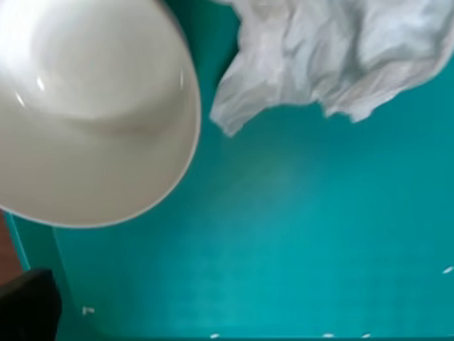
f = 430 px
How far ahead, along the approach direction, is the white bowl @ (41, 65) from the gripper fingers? about 5 inches
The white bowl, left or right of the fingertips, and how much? left 4 inches
